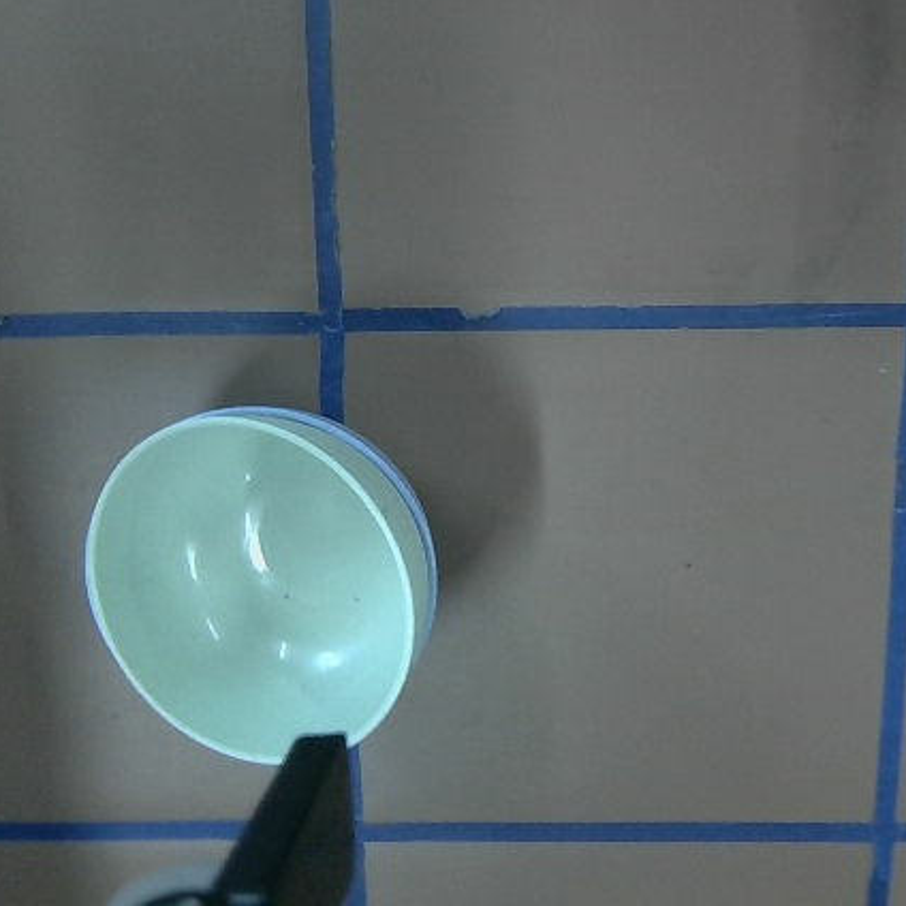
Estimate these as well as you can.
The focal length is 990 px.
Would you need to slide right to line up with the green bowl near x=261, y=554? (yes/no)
no
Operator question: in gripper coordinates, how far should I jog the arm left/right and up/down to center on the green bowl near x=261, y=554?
5.9 inches to the left and 1.7 inches down
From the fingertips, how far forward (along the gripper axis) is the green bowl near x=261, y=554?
10.7 inches
